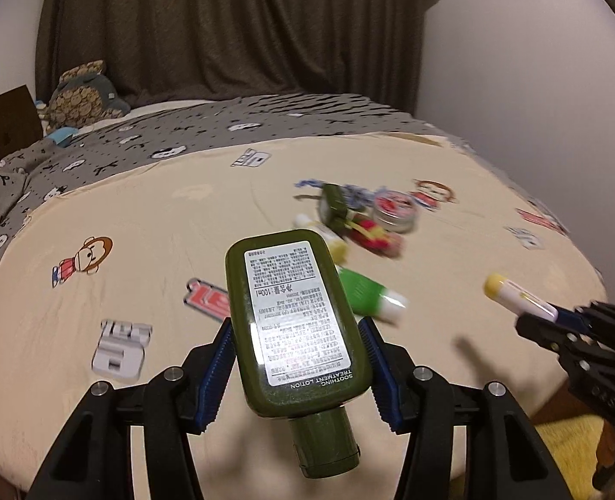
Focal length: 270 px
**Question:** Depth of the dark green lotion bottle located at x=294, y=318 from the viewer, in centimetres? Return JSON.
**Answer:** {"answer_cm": 9.5}

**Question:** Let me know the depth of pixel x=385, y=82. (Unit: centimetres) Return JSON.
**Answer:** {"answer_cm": 147.9}

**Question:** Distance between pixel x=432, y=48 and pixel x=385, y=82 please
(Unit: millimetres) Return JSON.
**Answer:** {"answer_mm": 494}

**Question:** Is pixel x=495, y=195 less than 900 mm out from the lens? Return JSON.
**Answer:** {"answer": true}

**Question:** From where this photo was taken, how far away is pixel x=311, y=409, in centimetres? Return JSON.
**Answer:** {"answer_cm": 7.8}

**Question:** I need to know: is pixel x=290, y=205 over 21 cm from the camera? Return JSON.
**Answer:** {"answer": true}

